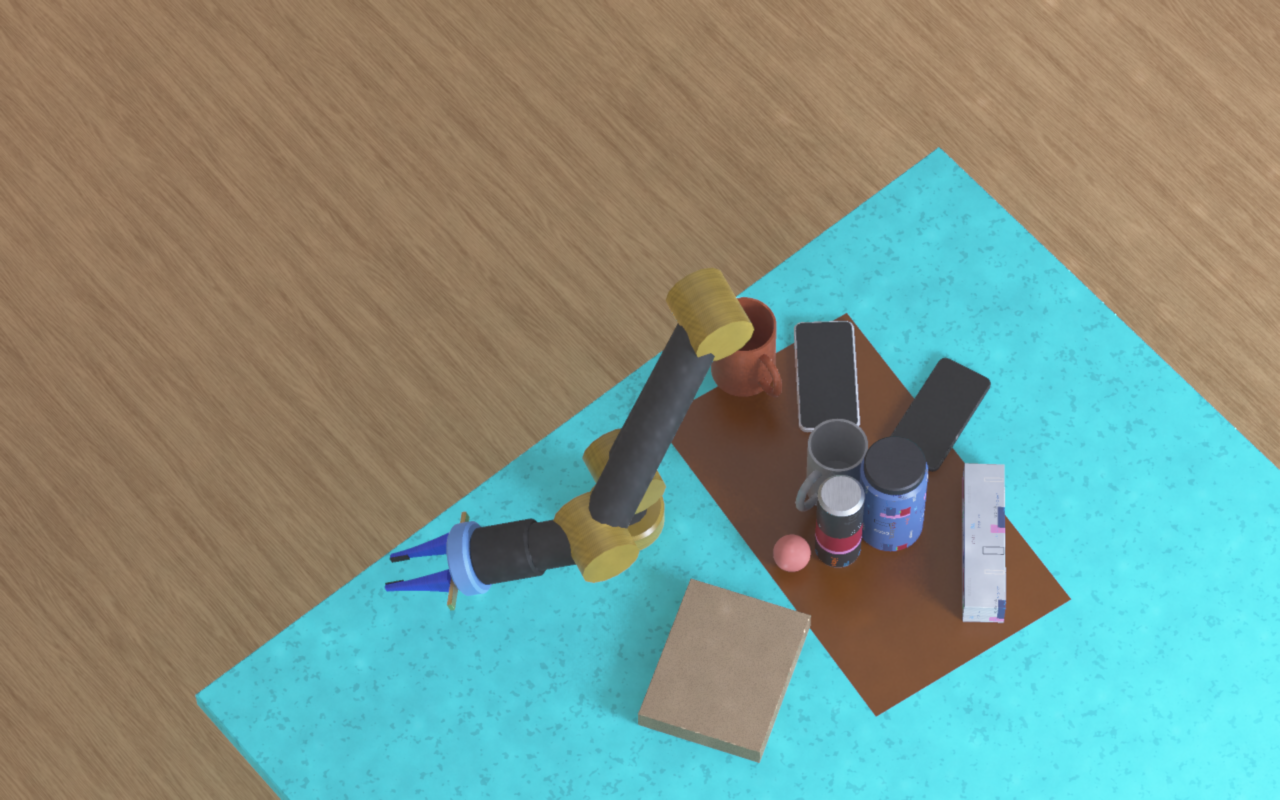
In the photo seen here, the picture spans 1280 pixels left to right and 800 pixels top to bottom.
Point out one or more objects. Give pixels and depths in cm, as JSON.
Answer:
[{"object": "mug", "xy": [831, 457], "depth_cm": 496.5}, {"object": "can", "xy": [839, 520], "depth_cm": 480.3}]

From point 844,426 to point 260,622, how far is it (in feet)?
3.33

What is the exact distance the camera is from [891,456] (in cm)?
480.9

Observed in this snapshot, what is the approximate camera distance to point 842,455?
16.268ft

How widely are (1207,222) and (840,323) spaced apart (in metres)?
0.96

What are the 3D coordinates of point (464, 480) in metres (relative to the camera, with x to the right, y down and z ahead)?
(-0.233, 0.107, 5.653)

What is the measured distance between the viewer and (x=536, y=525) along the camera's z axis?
15.412 ft

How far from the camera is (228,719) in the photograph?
189.75 inches

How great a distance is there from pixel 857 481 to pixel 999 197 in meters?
1.14

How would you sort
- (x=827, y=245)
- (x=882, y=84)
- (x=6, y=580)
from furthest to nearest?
(x=882, y=84), (x=6, y=580), (x=827, y=245)

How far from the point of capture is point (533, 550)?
468.5 cm

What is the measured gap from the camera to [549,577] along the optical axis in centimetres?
490.5

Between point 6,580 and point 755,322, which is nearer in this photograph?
point 755,322

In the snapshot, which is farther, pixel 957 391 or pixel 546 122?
pixel 546 122

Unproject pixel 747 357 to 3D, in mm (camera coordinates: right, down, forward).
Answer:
(125, -49, 4941)

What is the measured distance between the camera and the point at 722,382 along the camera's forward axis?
5.01 metres

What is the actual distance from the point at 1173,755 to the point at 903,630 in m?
0.34

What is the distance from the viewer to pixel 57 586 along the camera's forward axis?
5.58 metres
